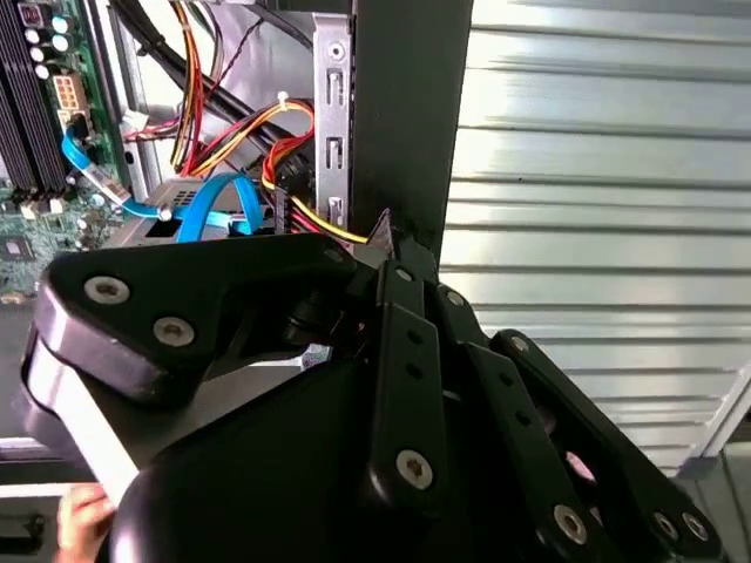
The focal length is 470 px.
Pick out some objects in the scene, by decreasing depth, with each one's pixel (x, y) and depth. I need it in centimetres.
green motherboard: [80, 221]; 32.7 cm
black cable: [271, 18]; 27.2 cm
red and yellow wire: [185, 153]; 25.7 cm
black cable: [132, 18]; 22.1 cm
red and yellow wire: [281, 149]; 19.7 cm

